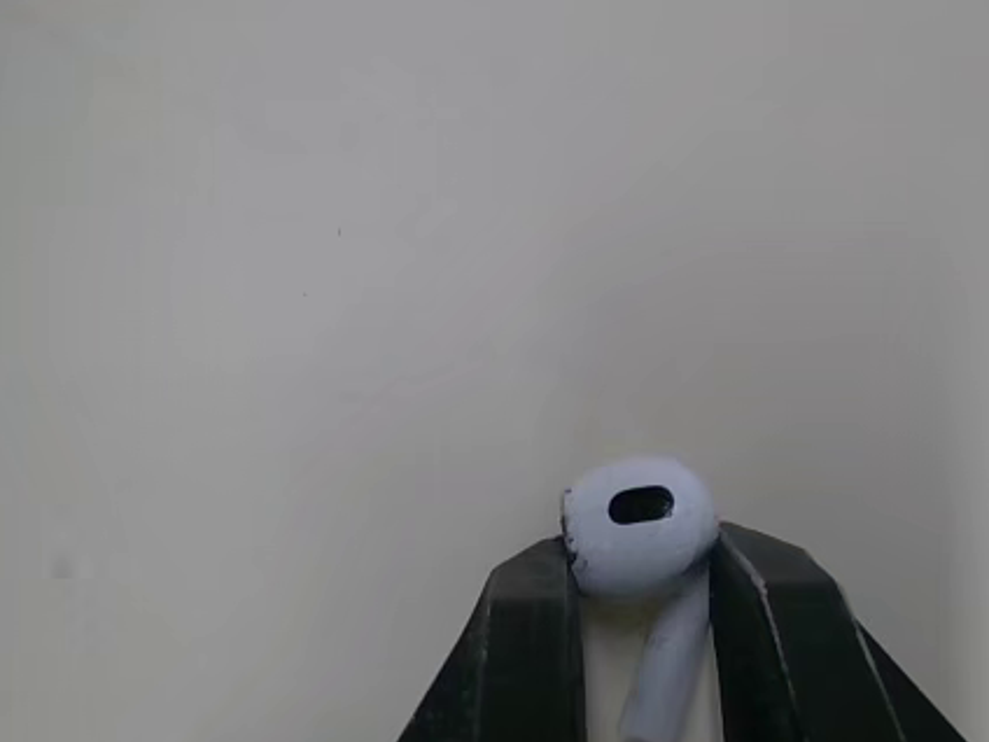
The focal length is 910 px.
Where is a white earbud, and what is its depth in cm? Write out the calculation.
Location: (640, 514)
Edge pixels: (621, 463), (689, 703)
Span in the image = sqrt((689 - 621)^2 + (703 - 463)^2) = 249 px
Actual span ≈ 2.6 cm
Depth = focal length * actual span / span in the image = 910 * 2.6 / 249 = 9.5 cm
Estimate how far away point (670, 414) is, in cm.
10.2
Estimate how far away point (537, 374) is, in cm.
10.2
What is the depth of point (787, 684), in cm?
6.9
